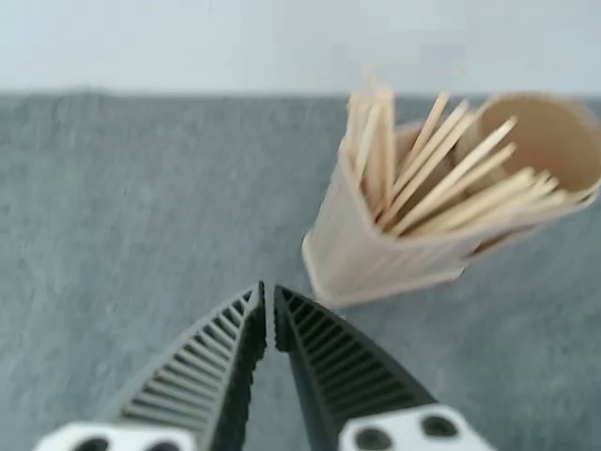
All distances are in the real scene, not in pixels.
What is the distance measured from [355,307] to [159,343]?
0.162 meters

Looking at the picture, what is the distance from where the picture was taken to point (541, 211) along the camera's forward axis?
0.240 metres

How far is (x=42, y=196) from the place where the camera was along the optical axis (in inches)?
14.44

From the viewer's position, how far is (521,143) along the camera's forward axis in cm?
27.9

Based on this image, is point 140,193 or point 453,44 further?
point 453,44

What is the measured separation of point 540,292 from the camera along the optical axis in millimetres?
396

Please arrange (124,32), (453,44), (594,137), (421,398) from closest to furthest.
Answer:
(421,398), (594,137), (124,32), (453,44)

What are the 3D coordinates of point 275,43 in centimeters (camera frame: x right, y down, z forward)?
(-2.1, -16.6, 38.8)

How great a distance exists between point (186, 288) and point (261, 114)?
0.647ft

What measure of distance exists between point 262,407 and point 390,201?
18.4 cm

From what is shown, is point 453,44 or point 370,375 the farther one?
point 453,44

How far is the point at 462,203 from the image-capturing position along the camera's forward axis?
0.243 m

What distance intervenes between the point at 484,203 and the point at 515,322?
0.655ft

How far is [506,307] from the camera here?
385mm

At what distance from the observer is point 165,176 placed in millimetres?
392

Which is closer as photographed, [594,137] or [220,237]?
[594,137]

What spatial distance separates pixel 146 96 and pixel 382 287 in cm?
29.6

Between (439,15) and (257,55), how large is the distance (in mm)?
168

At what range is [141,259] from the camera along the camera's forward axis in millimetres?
356

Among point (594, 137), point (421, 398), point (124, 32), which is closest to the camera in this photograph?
point (421, 398)

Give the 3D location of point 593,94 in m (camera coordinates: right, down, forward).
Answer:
(0.357, -0.160, 0.514)

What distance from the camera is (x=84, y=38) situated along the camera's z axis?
0.359m

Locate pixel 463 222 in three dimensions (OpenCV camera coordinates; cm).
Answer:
(9.2, -0.2, 23.8)
